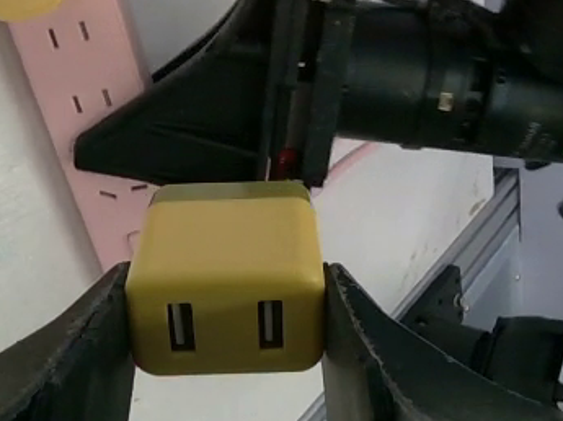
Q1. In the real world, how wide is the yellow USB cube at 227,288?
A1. 4 cm

